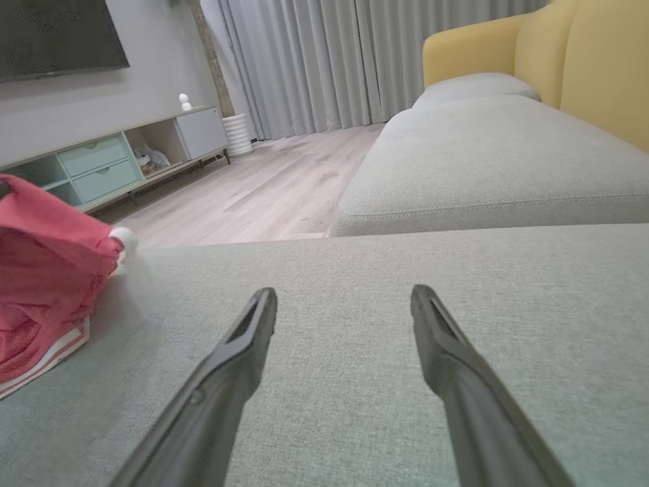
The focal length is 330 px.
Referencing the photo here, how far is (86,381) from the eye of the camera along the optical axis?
0.245 meters

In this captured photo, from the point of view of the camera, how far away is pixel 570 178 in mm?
478

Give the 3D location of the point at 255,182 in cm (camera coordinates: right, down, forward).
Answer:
(-45.3, -40.2, 227.9)

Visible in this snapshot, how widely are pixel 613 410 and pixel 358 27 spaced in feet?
12.068

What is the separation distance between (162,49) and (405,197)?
10.227ft

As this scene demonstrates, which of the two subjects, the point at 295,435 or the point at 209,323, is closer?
the point at 295,435

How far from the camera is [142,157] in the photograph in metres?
2.505

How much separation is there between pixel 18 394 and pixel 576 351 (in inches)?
15.38

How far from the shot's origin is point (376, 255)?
0.332 meters

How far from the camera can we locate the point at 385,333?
0.716 feet

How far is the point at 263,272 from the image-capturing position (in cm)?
34.3

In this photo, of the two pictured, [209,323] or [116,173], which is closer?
[209,323]

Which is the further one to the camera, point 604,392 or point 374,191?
point 374,191

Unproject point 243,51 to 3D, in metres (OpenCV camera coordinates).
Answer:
(-0.835, -1.969, 3.612)

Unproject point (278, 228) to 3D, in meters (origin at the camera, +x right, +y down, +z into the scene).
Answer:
(-0.199, -0.060, 1.463)

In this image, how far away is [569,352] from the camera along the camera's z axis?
17.4 cm

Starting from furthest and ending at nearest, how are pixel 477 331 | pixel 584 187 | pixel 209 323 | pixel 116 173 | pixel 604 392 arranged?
pixel 116 173 > pixel 584 187 > pixel 209 323 > pixel 477 331 > pixel 604 392

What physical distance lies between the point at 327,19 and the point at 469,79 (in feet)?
6.079

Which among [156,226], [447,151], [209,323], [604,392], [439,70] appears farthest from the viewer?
[439,70]

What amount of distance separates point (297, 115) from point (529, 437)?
12.939 ft

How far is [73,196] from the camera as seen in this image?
190.1 cm

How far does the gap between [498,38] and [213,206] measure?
2092 millimetres

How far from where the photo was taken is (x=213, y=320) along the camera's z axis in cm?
27.7
